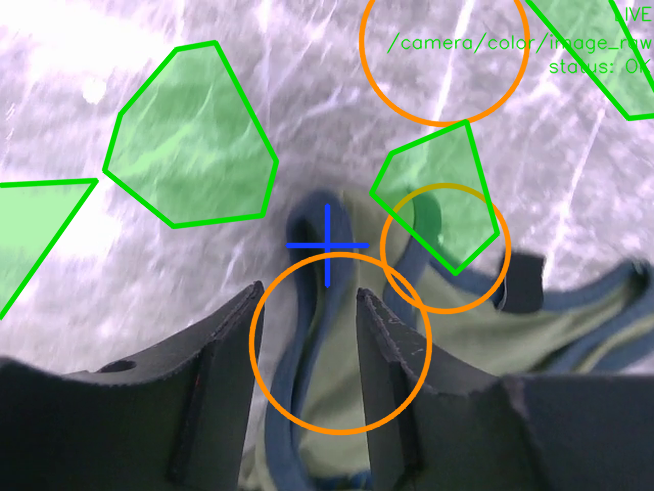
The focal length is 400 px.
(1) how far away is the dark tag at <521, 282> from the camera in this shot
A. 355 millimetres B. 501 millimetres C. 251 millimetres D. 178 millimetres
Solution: C
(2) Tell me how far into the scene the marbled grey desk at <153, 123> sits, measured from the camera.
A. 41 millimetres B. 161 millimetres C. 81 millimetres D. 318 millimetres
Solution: B
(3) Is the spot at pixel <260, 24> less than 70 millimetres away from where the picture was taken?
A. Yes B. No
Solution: B
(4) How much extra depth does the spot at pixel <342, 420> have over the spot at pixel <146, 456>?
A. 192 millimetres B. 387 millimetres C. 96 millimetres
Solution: A
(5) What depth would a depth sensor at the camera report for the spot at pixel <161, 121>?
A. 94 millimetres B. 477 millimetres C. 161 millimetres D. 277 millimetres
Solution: C
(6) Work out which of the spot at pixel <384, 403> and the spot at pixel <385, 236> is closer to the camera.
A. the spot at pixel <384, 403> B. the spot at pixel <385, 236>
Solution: A
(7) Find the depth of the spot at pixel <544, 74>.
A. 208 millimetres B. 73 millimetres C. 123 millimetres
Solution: A
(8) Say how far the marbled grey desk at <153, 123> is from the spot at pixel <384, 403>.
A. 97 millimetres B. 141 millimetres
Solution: B
